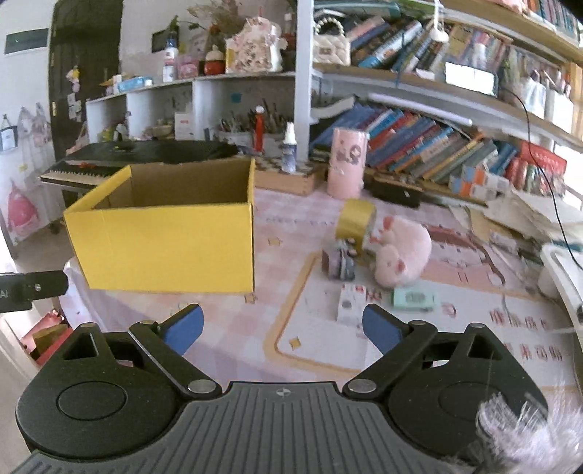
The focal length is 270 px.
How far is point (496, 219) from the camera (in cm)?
53.1
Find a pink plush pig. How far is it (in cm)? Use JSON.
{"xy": [401, 252], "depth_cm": 32.2}
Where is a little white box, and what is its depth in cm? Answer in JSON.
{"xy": [352, 303], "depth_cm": 29.9}
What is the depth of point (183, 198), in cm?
46.9
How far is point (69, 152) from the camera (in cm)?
134.3
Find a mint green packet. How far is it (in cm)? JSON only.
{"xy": [414, 299], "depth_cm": 30.2}
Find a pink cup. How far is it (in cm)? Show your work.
Location: (346, 164)
Endpoints: (329, 162), (365, 166)
Span in the image = sqrt((365 - 329)^2 + (166 - 162)^2) = 36 px
True span ≈ 8.3 cm
Distance = focal length * true span / span in the image = 270 * 8.3 / 36 = 62.2 cm
